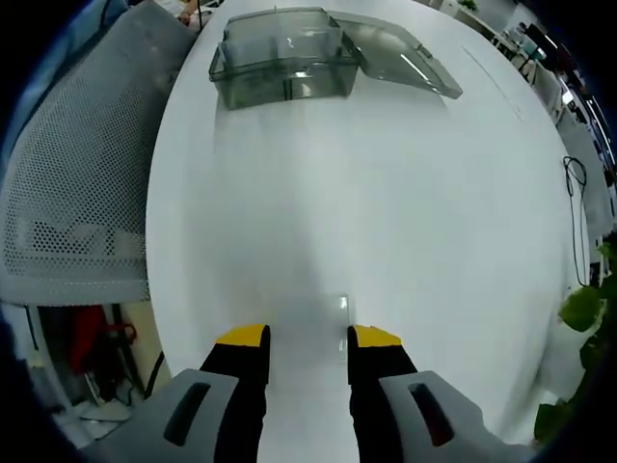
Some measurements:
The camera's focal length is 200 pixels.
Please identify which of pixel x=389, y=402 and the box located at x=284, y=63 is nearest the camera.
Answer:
pixel x=389, y=402
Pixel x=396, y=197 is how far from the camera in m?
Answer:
0.135 m
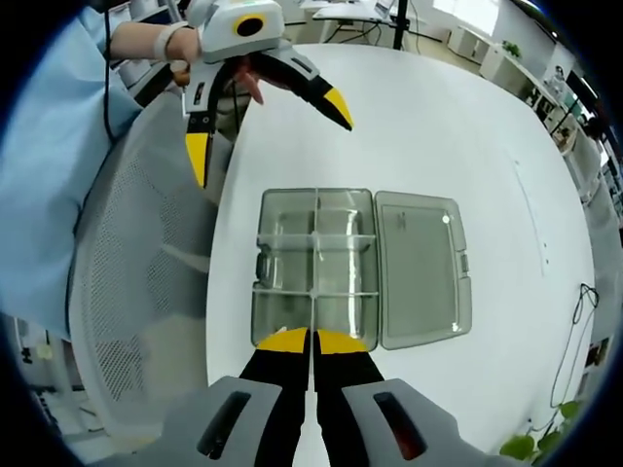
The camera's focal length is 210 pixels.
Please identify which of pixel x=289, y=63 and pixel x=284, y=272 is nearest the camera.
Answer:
pixel x=289, y=63
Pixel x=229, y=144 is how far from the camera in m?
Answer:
0.295 m
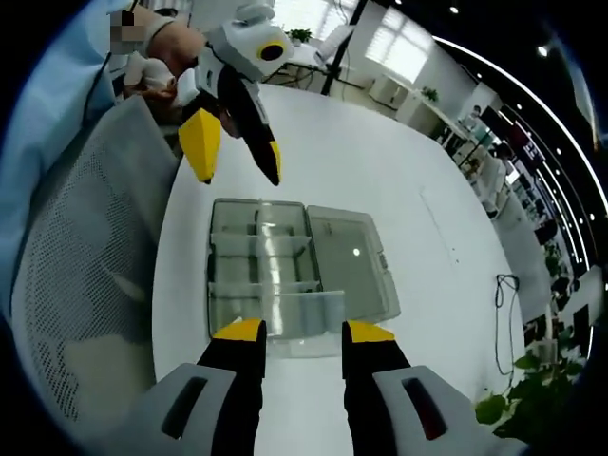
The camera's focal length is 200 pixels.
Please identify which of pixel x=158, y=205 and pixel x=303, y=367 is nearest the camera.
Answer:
pixel x=303, y=367
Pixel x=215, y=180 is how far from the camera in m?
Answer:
0.295 m
